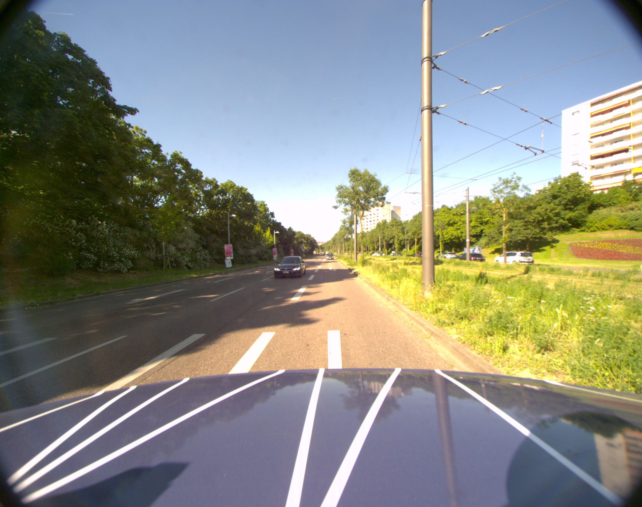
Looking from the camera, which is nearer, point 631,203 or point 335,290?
point 335,290

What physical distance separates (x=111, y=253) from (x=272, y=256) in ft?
114

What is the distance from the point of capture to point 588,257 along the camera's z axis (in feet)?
90.9

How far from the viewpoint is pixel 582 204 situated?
113 ft

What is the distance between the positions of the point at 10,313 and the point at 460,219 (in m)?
61.8

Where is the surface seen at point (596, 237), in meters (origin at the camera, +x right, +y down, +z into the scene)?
(39.68, -2.66, 32.65)

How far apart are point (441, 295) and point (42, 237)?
758 inches

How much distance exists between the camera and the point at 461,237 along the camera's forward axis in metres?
46.2

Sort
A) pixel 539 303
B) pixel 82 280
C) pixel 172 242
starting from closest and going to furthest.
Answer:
pixel 539 303
pixel 82 280
pixel 172 242

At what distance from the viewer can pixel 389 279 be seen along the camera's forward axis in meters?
9.22

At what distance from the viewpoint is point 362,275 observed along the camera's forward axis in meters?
14.6

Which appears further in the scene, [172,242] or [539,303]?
[172,242]

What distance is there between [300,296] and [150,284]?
10.1 metres

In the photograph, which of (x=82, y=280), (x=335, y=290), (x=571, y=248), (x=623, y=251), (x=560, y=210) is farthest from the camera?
(x=560, y=210)

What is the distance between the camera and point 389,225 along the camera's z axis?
5147 centimetres

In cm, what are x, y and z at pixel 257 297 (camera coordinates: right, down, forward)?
(-255, 165, 893)

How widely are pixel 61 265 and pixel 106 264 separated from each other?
2.59 meters

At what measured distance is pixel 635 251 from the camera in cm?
2660

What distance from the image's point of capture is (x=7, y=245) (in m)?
10.8

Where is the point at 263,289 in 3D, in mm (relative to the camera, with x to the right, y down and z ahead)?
(-2972, 1653, 11332)

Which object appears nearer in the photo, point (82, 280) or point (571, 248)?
point (82, 280)

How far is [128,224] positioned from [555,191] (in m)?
55.6

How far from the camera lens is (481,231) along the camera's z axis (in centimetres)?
4597
